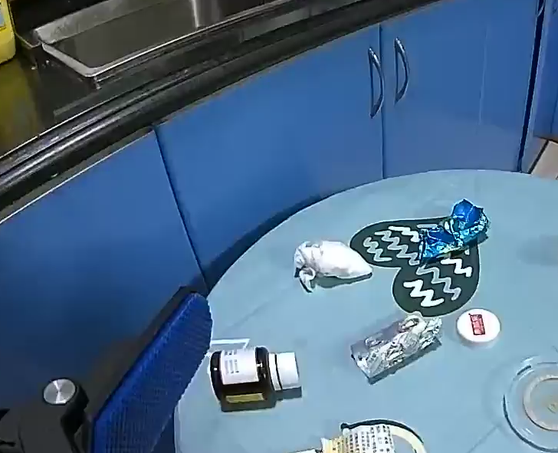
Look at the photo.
[request] Between the spot at pixel <368, 381> and the spot at pixel <333, 169>, which is nearer the lens?
[reply] spot at pixel <368, 381>
[request] What's the distance from my viewpoint to the spot at pixel <551, 123>? Use centimetres.
[reply] 149.0
[request] What depth would a depth sensor at the camera report for the spot at pixel <264, 280>? Use centimetres.
[reply] 48.7
